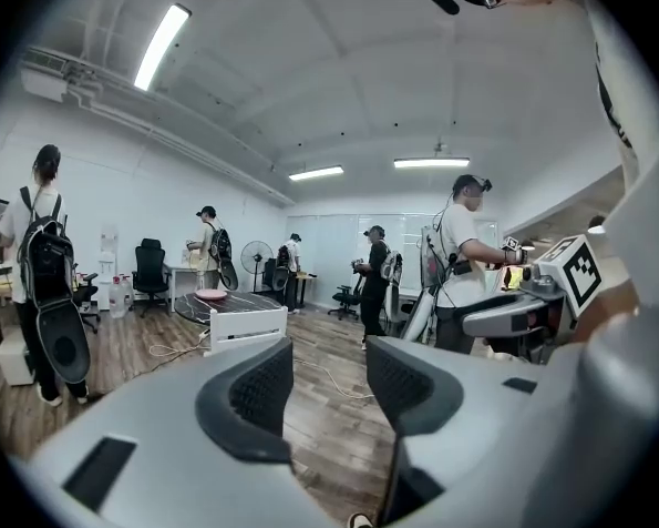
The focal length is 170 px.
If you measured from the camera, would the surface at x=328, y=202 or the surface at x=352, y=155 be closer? The surface at x=352, y=155.
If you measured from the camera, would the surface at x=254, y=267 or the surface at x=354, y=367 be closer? The surface at x=354, y=367.
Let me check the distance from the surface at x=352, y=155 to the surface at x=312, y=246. 2.43 m.
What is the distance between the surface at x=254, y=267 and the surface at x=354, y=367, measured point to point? 3.12 m.
